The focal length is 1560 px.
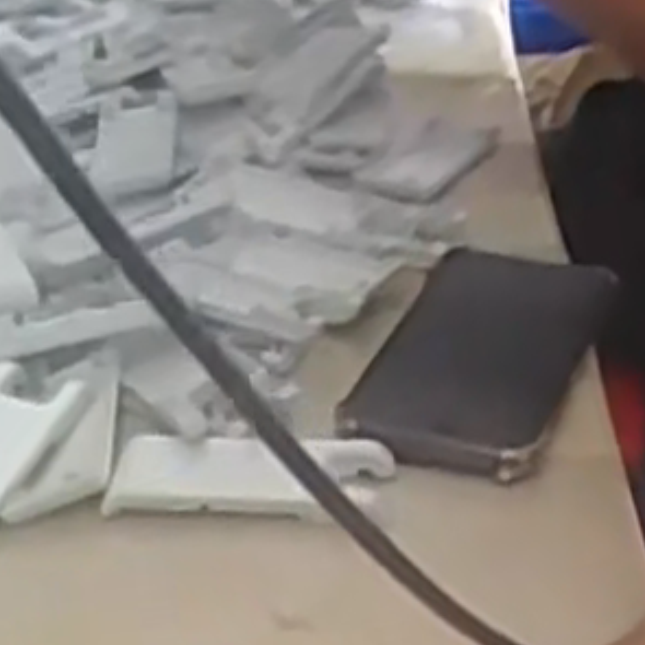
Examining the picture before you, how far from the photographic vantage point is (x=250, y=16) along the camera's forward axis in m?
0.97

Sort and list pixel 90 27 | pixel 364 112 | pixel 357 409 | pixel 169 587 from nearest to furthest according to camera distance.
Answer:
1. pixel 169 587
2. pixel 357 409
3. pixel 364 112
4. pixel 90 27

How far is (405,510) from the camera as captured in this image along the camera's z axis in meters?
0.58

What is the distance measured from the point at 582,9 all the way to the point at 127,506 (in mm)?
279

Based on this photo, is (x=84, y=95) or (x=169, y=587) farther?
(x=84, y=95)

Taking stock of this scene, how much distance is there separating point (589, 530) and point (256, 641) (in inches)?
5.25

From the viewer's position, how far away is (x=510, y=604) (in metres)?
0.55

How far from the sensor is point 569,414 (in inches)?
24.13

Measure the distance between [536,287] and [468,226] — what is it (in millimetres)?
58

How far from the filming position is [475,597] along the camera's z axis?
0.56m

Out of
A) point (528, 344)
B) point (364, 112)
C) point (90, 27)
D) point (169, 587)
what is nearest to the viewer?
point (169, 587)

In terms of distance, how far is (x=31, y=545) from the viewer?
57.5cm

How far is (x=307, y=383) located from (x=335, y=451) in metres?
0.06

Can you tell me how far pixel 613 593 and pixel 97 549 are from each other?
18.6cm

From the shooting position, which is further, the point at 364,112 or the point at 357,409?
the point at 364,112

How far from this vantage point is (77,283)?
712 mm

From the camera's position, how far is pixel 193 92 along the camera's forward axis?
85.9 cm

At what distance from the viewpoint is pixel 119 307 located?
0.69m

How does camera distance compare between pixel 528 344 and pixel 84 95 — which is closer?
pixel 528 344

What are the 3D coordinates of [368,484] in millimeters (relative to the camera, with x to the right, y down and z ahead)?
(18, 62, 594)

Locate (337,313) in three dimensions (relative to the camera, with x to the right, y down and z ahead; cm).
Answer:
(0.7, -0.4, 67.0)

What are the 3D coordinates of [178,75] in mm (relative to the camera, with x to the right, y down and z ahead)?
(-80, -138, 889)

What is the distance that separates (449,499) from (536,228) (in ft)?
0.71
